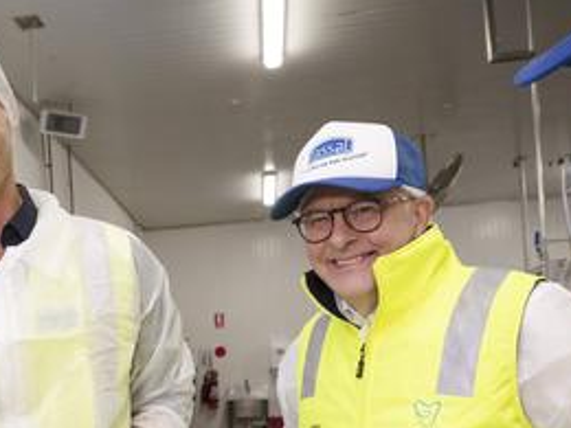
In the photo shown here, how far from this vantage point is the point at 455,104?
7477 millimetres

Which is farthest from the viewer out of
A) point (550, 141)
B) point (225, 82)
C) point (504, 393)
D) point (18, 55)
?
point (550, 141)

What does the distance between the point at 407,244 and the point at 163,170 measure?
7.28 metres

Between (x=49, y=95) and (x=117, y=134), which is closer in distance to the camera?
(x=49, y=95)

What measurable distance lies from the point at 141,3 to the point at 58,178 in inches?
115

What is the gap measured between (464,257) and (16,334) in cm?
1170

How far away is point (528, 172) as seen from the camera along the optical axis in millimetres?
11102

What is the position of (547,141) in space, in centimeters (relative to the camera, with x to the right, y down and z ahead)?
(327, -89, 914)

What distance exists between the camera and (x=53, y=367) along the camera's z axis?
1.37m

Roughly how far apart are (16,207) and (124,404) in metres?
0.59

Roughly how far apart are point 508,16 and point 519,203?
25.0 ft

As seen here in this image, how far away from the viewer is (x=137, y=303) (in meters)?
1.57

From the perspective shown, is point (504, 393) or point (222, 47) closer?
point (504, 393)

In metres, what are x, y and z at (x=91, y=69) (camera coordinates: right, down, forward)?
(-1.71, -1.26, 5.33)

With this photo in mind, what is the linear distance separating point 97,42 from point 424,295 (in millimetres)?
4041

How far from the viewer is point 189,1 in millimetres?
4606

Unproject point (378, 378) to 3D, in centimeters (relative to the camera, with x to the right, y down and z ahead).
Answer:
(22, 42, 161)

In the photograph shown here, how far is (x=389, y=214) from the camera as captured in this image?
6.22ft

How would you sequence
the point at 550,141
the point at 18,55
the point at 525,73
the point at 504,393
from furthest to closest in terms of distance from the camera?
the point at 550,141 → the point at 18,55 → the point at 504,393 → the point at 525,73

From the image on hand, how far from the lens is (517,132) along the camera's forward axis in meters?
8.77

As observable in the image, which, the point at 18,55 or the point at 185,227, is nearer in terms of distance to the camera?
the point at 18,55

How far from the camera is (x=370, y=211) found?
1883 millimetres

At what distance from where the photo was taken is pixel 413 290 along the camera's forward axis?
1.71 metres
